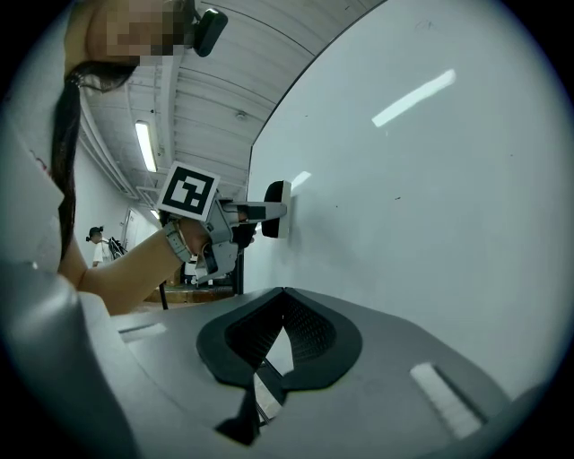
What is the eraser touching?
The eraser is against the surface of the whiteboard.

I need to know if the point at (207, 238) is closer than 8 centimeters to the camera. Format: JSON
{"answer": false}

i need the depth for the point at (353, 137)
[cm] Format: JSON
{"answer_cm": 15.5}

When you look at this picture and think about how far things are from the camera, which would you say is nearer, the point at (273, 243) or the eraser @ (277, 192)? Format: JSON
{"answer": "eraser @ (277, 192)"}

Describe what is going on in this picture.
A person uses a hand-held gripper with a black-and-white marker cube on it to hold an eraser against a large whiteboard, seen from a second gripper's camera.

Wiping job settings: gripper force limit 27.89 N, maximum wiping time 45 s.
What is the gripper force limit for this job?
27.89 N

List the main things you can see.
Whiteboard, eraser, two grippers, a person with a wristwatch, ceiling lights, another person in the background

